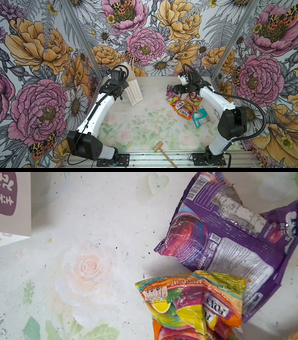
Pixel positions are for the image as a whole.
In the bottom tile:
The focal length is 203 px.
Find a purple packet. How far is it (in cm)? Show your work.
Position in the image: (226, 234)
Opposite edges: (176, 207), (286, 264)
Size in pixels = √((286 − 176)² + (264 − 207)²) = 124 px
Actual size ≈ 13.1 cm
Distance = focal length × actual size / size in pixels = 203 × 13.1 / 124 = 21.4 cm
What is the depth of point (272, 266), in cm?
20.5
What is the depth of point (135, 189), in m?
0.315
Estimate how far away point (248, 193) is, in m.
0.270
